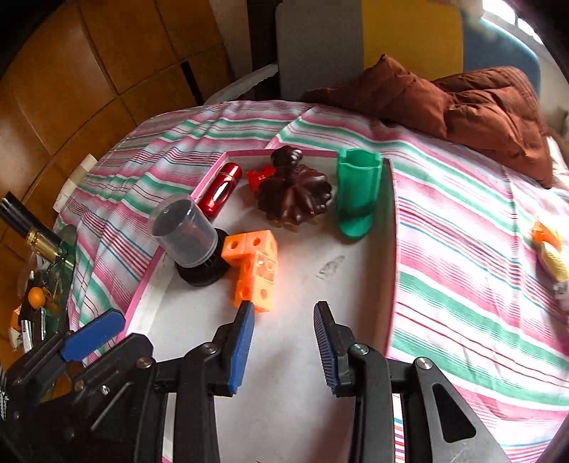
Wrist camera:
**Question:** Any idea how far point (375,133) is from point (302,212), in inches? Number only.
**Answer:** 8.4

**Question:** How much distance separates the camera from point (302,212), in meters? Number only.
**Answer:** 0.162

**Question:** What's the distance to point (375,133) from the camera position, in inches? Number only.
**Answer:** 10.5

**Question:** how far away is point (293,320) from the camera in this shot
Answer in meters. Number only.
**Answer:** 0.149

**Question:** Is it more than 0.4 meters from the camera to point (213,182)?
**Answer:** No.

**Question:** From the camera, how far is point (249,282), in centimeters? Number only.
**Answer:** 14.5

